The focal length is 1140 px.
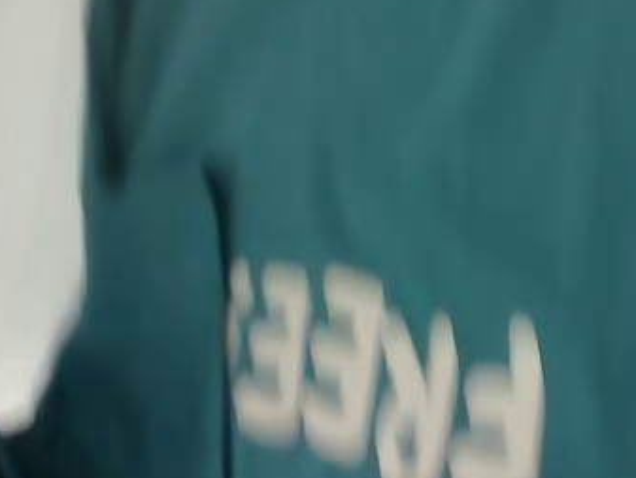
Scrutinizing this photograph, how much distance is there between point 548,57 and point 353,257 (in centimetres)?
10.4

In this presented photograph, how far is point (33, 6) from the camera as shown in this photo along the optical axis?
72.2 centimetres

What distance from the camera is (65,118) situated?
657 mm

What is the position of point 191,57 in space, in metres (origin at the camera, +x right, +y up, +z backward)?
(-0.058, 0.083, -0.525)

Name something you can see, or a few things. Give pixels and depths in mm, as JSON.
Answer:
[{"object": "shirt", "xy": [627, 21], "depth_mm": 327}]

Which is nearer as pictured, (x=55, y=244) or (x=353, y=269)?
(x=353, y=269)

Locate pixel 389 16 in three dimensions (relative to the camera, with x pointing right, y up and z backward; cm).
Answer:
(2.6, 8.2, -41.6)

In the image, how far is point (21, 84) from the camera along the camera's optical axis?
0.713 meters

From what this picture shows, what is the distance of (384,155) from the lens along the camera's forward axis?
40.3 centimetres

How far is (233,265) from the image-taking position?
0.467 metres

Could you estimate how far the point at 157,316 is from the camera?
0.503 m

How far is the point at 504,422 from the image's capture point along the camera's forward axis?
0.337 metres

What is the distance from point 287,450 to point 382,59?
0.477ft

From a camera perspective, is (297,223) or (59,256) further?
(59,256)

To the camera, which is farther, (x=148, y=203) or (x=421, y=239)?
(x=148, y=203)

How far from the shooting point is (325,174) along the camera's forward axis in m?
0.430

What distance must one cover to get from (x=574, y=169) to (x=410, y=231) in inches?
2.81

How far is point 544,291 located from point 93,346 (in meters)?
0.265
